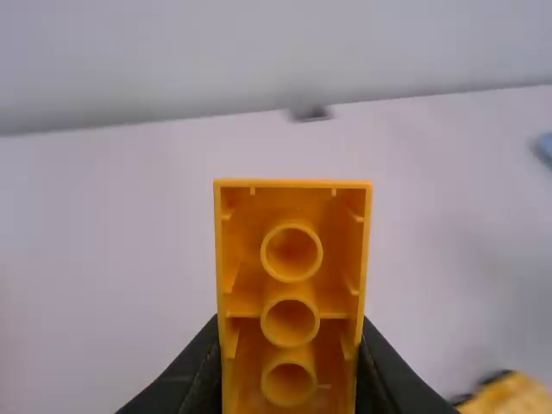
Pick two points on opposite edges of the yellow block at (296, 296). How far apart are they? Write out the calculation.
Actual size ~ 3.4 cm
Edge pixels: (216, 296), (365, 296)
Size in pixels = 365 - 216 = 149 px
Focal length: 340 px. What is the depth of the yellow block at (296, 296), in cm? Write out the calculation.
Distance = focal length * actual size / size in pixels = 340 * 3.4 / 149 = 7.8 cm
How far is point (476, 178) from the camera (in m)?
0.46
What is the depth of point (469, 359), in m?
0.30
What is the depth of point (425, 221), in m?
0.39
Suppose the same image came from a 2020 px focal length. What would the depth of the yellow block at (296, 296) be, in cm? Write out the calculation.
Distance = focal length * actual size / size in pixels = 2020 * 3.4 / 149 = 46.1 cm
